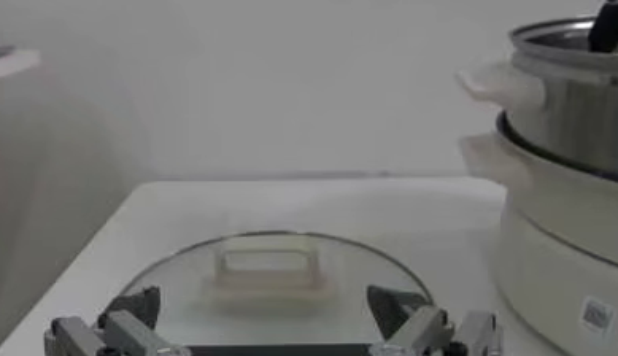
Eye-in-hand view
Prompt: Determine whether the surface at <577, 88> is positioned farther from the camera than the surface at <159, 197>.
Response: No

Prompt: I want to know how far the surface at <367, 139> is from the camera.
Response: 744 mm

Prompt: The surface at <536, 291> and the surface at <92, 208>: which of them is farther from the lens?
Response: The surface at <92, 208>

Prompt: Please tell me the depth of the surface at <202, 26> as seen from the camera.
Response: 693 mm

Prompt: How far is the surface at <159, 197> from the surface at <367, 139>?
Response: 300 mm

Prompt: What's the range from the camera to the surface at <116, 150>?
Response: 761 mm

